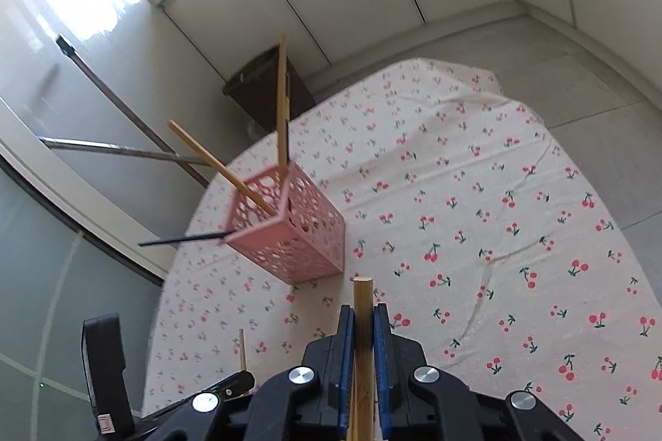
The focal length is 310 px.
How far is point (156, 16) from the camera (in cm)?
71.3
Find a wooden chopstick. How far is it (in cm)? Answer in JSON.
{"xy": [183, 135], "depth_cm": 27.2}
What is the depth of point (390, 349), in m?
0.086
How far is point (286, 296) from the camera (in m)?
0.322
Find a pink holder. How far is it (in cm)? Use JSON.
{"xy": [298, 244], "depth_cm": 26.0}
